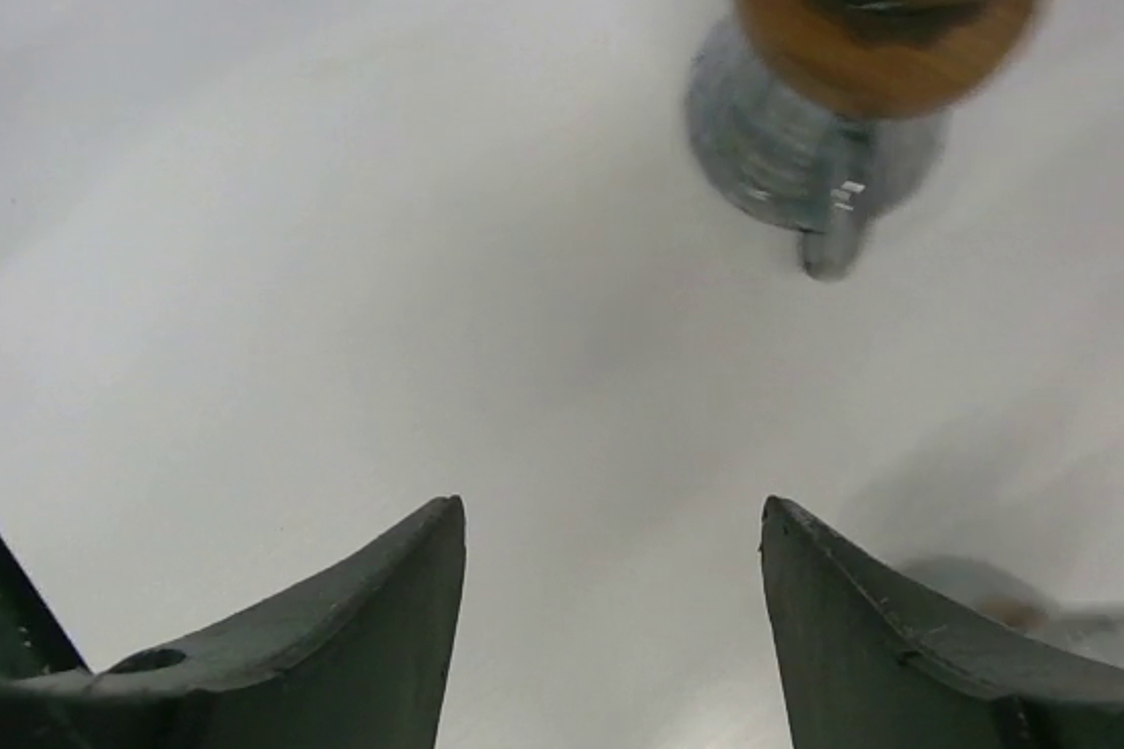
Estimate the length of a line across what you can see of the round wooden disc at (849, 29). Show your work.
True size ≈ 8.4 cm
Edges: (737, 3), (999, 64)
Size in pixels = √((999 - 737)² + (64 - 3)²) = 269 px
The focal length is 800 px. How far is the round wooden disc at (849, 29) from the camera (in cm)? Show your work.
Depth = focal length × true size / size in pixels = 800 × 8.4 / 269 = 25.0 cm
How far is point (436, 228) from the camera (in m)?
0.349
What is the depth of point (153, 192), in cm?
35.3
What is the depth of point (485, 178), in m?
0.352
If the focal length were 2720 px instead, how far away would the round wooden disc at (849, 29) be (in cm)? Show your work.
Depth = focal length × true size / size in pixels = 2720 × 8.4 / 269 = 84.9 cm
